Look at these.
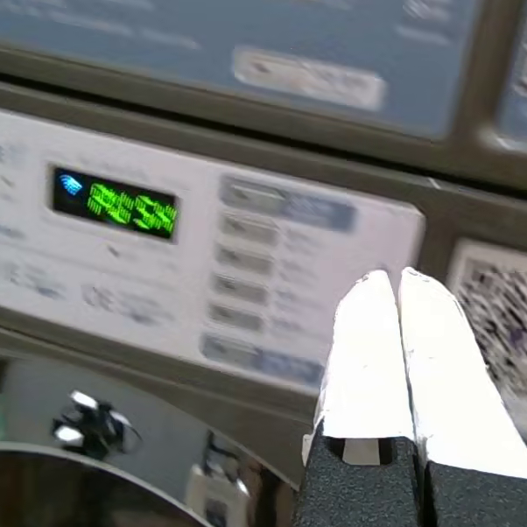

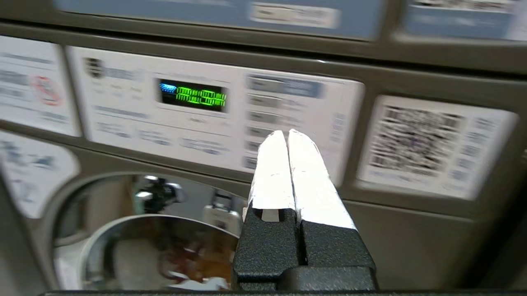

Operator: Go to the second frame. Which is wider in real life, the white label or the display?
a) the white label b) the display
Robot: a
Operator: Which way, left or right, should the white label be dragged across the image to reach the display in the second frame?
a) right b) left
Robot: b
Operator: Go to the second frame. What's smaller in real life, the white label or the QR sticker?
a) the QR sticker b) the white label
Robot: a
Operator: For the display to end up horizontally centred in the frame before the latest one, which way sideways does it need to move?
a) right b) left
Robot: a
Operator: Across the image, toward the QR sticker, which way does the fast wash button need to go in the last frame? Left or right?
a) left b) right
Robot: b
